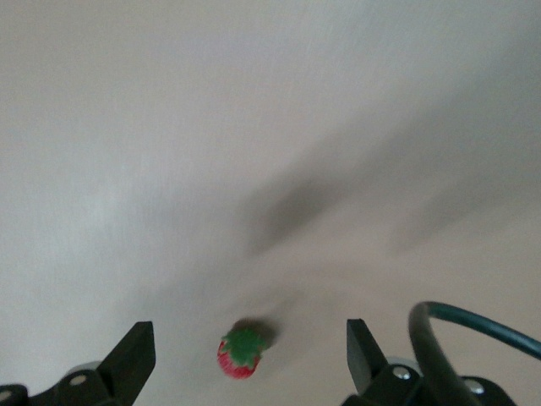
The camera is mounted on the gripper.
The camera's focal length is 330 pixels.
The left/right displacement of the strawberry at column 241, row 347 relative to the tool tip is 1 cm to the left.
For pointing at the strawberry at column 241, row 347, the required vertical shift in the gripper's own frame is down.
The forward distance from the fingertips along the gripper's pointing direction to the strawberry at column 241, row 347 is 6 cm.
